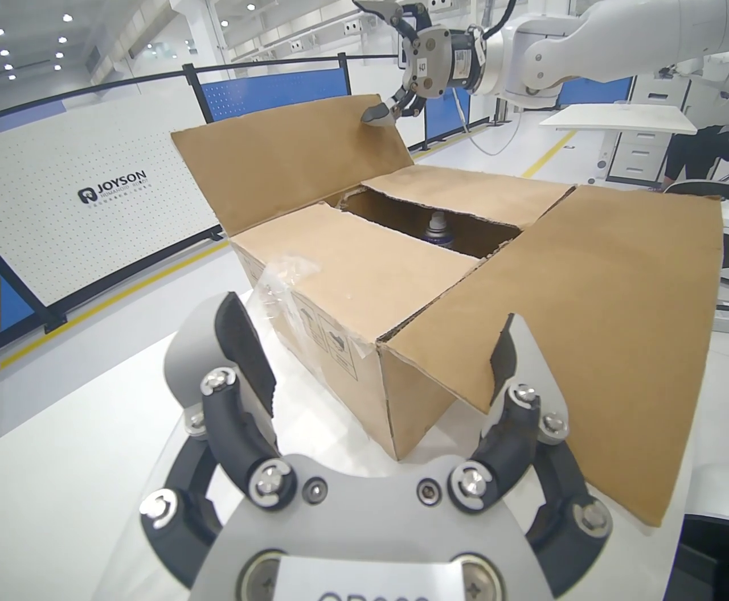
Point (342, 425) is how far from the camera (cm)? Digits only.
28
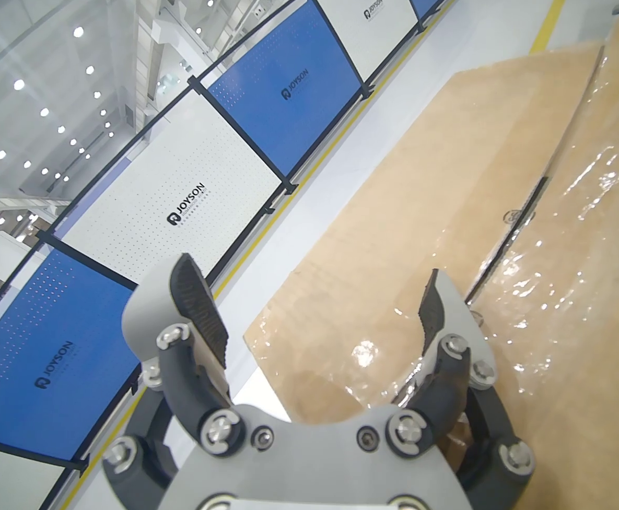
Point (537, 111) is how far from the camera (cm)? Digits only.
34
